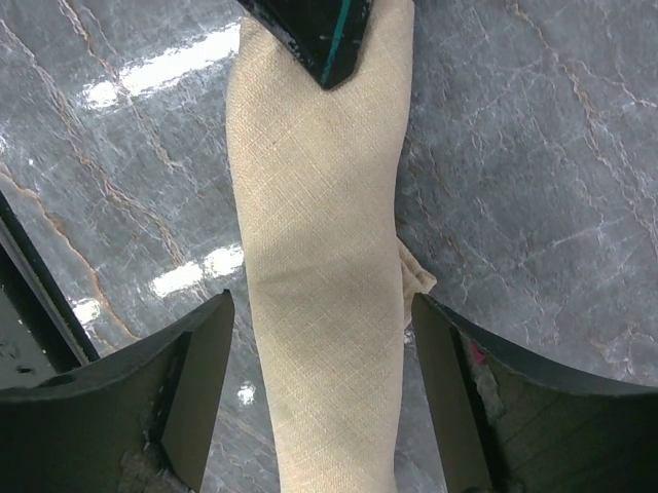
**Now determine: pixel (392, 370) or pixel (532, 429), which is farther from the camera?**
pixel (392, 370)

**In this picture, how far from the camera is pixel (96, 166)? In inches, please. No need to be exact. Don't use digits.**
seven inches

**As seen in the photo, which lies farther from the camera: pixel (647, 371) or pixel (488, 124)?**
pixel (647, 371)

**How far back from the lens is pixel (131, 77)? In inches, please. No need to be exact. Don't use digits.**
six inches

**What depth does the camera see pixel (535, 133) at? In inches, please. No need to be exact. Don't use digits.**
seven inches

